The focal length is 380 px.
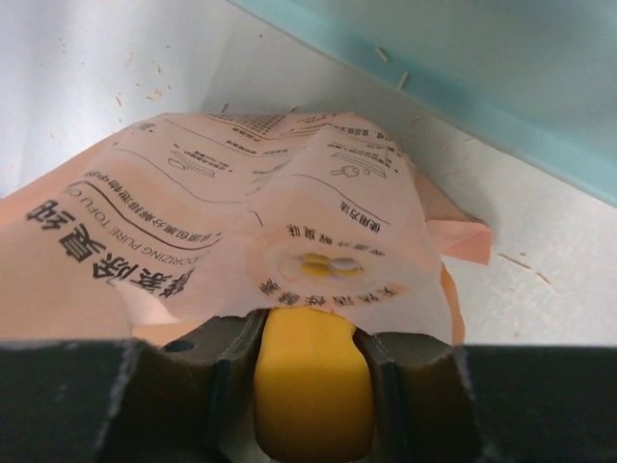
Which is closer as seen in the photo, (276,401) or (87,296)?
(276,401)

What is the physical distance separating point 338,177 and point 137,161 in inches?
3.57

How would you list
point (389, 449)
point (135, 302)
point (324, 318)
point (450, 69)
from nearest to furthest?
1. point (389, 449)
2. point (324, 318)
3. point (135, 302)
4. point (450, 69)

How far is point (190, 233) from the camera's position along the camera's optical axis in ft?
0.474

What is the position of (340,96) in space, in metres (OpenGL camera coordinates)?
(0.021, 0.101, -0.278)

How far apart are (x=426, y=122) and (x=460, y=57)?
4.60 inches

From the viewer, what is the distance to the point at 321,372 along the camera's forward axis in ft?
0.230

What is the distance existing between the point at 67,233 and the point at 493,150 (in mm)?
240

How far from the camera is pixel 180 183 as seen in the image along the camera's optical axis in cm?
16.7

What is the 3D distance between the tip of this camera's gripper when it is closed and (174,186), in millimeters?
71

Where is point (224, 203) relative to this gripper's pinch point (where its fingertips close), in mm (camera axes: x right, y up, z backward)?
(-36, 30, -10)

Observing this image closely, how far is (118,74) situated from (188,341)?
365mm

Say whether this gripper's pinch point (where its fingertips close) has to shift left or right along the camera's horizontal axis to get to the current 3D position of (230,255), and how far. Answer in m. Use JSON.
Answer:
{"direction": "left", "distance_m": 0.024}

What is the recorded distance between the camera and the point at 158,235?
0.143 meters

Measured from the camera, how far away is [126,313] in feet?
0.402

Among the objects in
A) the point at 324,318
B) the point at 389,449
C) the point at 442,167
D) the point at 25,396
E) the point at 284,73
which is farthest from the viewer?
the point at 284,73

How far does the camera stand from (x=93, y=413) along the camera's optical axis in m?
0.031

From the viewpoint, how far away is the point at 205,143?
0.650 ft

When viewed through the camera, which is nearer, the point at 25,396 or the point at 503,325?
the point at 25,396

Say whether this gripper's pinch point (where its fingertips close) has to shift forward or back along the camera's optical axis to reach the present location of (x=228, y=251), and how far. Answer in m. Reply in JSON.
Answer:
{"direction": "back", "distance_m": 0.031}

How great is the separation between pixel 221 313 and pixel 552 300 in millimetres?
232

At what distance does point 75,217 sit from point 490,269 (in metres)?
0.242

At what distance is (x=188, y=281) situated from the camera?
0.385 ft

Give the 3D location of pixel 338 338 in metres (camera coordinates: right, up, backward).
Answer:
(0.006, -0.023, -0.082)

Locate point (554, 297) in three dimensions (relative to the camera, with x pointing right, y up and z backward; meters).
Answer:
(0.158, -0.041, -0.243)

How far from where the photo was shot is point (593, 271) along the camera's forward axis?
0.233 meters

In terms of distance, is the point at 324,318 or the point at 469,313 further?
the point at 469,313
